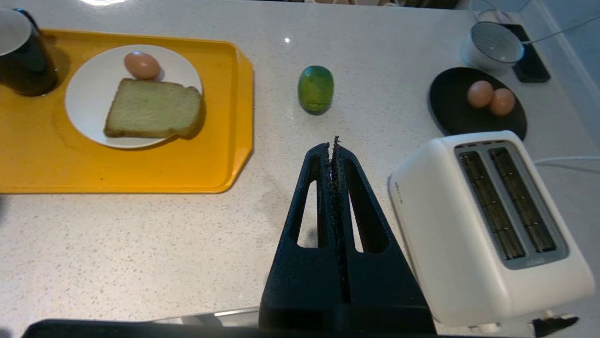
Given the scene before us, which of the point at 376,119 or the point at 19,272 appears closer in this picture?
the point at 19,272

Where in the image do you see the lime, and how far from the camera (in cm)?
(315, 88), 51.4 cm

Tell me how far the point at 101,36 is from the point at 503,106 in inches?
29.46

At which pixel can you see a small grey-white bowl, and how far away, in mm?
[494,43], 665 mm

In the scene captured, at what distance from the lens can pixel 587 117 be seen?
26.47 inches

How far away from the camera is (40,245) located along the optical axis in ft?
1.316

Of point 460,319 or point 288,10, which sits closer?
point 460,319

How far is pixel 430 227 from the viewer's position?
1.327 ft

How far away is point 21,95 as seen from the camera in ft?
1.583

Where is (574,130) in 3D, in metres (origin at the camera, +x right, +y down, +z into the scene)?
(0.583, -0.083, 0.657)

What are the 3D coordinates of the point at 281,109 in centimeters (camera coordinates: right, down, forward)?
(-3.2, -10.5, 55.3)

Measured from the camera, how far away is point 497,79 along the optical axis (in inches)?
26.95

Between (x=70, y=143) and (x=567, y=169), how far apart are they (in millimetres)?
884

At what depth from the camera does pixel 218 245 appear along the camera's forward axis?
438mm

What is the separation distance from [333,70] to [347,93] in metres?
0.059

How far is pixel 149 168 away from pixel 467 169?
1.434 ft

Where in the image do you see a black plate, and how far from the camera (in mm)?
(454,111), 613 mm

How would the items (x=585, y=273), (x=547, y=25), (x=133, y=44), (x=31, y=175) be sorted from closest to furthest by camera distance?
(x=585, y=273), (x=31, y=175), (x=133, y=44), (x=547, y=25)

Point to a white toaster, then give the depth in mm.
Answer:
[487, 224], 341 mm

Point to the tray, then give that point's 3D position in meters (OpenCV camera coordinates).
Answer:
[132, 170], at (-0.250, 0.003, 0.463)

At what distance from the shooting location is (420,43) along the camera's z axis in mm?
691

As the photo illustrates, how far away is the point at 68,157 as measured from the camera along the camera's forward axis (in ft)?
1.494
